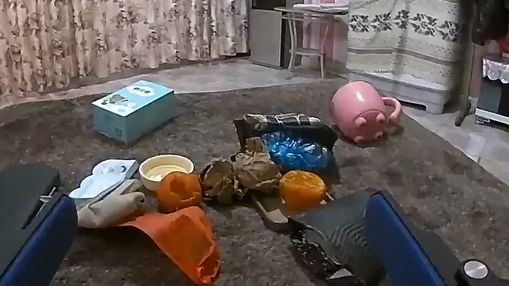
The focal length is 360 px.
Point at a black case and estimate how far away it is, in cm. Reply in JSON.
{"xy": [5, 214], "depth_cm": 29.3}
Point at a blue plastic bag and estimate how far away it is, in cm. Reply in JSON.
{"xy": [297, 154], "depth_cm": 36.4}
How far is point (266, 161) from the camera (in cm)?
34.2
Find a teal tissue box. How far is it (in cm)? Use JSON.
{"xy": [134, 111], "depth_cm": 47.1}
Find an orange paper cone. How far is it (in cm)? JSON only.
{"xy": [188, 239], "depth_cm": 25.7}
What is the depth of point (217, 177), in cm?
34.9
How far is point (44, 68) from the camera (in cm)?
226.1
